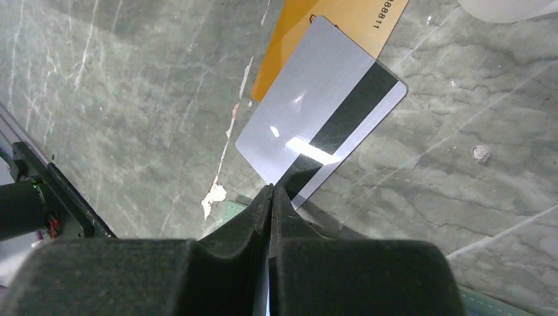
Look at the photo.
Query: To group a napkin with the gold card at (365, 18), which side of the photo, left or right, should it be placed on?
A. left
B. right
Result: B. right
Query: If you crop this photo from the bottom edge upward, is the gold card at (365, 18) the last of the two to be cut away, compared with the white credit card at (333, 93)?
A. yes
B. no
Result: A. yes
Query: If you read the image row by row starting at the bottom edge, which of the gold card at (365, 18) or the white credit card at (333, 93) comes up first?
A. the gold card
B. the white credit card
Result: B. the white credit card
Query: If this photo were flipped left to right, which half would the gold card at (365, 18) appear in, right or left?
A. left
B. right
Result: A. left
